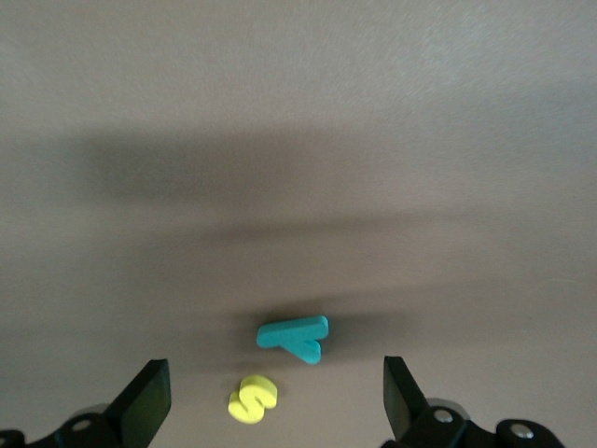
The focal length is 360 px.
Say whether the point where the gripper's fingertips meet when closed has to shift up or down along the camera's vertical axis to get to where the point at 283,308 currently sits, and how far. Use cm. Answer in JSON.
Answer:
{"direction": "up", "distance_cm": 2.3}

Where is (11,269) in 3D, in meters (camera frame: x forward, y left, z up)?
(0.169, 0.137, -0.019)

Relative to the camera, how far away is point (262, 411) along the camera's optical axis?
18.8 centimetres

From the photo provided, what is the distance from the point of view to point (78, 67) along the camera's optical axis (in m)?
0.143

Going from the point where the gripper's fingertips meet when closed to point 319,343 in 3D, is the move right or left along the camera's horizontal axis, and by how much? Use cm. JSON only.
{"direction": "right", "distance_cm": 2.0}

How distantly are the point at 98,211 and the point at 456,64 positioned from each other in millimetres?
165

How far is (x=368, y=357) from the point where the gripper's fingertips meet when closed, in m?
0.051

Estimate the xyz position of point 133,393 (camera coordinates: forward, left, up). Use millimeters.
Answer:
(122, 57, -56)

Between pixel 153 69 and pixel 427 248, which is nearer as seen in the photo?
pixel 153 69

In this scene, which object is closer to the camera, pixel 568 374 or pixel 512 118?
pixel 512 118

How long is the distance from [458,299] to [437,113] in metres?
0.090

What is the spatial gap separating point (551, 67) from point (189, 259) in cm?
17.5

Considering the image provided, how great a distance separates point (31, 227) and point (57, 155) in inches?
1.46

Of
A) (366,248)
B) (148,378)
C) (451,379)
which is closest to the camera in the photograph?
(148,378)

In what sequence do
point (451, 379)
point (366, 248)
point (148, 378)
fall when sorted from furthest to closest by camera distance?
point (451, 379), point (366, 248), point (148, 378)

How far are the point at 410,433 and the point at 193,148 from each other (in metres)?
0.129

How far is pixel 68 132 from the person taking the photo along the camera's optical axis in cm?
15.0

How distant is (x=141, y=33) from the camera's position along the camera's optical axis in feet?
0.457

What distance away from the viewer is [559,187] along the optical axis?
16.1 cm

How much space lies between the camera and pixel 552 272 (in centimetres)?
17.4

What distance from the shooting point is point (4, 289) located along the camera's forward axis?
172 mm

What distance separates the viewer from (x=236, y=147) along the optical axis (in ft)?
0.503

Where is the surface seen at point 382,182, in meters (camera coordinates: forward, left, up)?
(0.159, -0.036, 0.020)

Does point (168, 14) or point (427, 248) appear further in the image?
point (427, 248)

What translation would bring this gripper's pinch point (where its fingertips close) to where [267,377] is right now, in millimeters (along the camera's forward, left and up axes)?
(26, 8, -17)

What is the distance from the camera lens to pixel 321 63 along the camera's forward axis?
14.4cm

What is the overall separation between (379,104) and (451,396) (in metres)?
0.158
